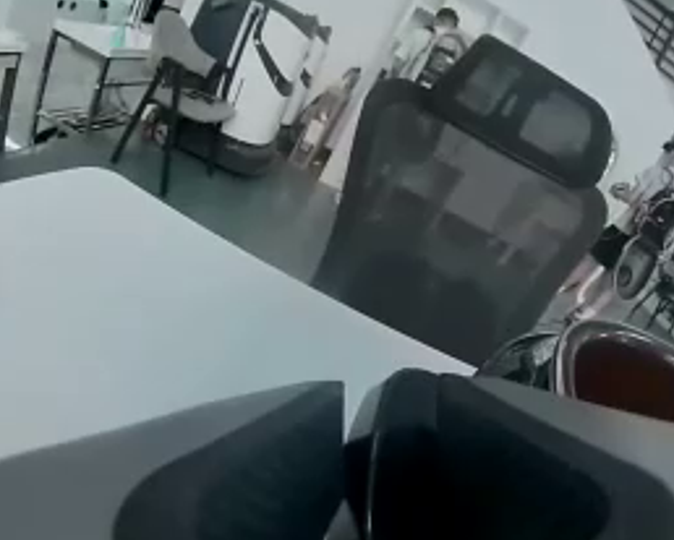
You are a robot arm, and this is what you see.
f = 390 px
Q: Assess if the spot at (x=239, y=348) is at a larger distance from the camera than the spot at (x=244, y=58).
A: No.
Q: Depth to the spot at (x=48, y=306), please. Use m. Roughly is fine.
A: I'd say 0.3 m.
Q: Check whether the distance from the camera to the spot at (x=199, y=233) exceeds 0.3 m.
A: Yes.
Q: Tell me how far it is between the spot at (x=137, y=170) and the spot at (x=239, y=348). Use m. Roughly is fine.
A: 1.9 m
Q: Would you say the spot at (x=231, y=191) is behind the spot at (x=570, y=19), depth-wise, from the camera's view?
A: No.
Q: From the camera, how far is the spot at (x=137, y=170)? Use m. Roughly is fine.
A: That's 2.0 m.
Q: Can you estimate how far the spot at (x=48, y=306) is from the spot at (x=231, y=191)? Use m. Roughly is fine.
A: Approximately 2.0 m.
